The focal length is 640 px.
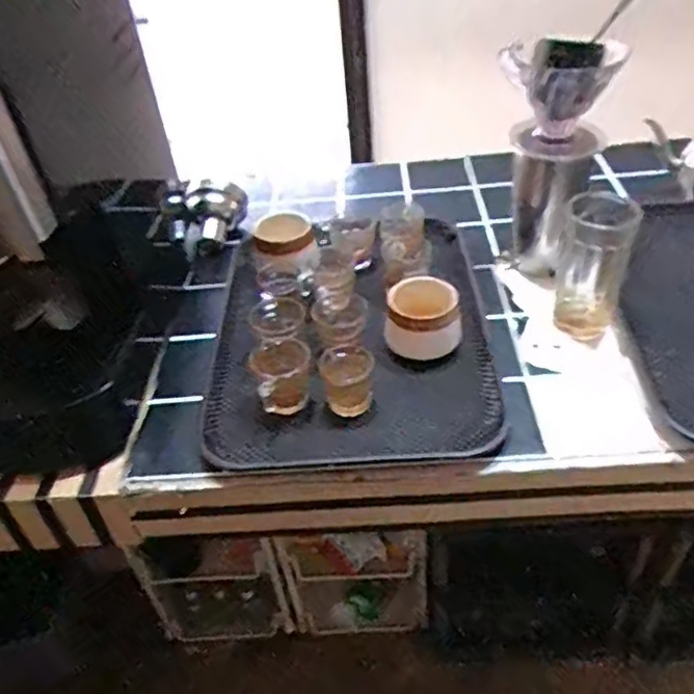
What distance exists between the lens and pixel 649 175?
2.820ft

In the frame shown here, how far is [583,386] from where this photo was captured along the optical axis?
2.109 feet

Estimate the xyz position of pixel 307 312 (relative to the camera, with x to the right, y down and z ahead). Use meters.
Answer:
(-0.042, -0.036, 0.671)

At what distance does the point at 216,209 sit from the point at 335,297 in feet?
0.833

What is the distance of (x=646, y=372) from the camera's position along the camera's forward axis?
0.636m

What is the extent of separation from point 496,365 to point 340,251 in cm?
22.1

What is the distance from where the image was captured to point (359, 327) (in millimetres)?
658

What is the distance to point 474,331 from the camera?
67.3 cm

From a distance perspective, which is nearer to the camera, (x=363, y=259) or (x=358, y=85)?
(x=363, y=259)

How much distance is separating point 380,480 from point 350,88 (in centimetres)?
168.2

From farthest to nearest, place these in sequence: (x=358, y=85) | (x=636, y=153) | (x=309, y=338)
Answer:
(x=358, y=85) → (x=636, y=153) → (x=309, y=338)

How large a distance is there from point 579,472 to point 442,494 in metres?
0.125

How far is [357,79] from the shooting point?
1.962 m

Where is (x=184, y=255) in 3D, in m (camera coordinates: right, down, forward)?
(-0.216, -0.122, 0.853)

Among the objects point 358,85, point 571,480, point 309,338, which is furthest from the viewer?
point 358,85

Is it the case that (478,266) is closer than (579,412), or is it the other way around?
(579,412)

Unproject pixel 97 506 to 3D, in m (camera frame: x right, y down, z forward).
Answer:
(-0.232, 0.148, 0.597)

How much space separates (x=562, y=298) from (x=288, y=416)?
0.319 m

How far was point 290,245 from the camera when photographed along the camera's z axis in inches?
30.12

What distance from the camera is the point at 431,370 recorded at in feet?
2.148

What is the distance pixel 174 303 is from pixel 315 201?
327 millimetres

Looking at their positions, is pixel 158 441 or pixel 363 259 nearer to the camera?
pixel 158 441

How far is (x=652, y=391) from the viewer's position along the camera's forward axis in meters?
0.622
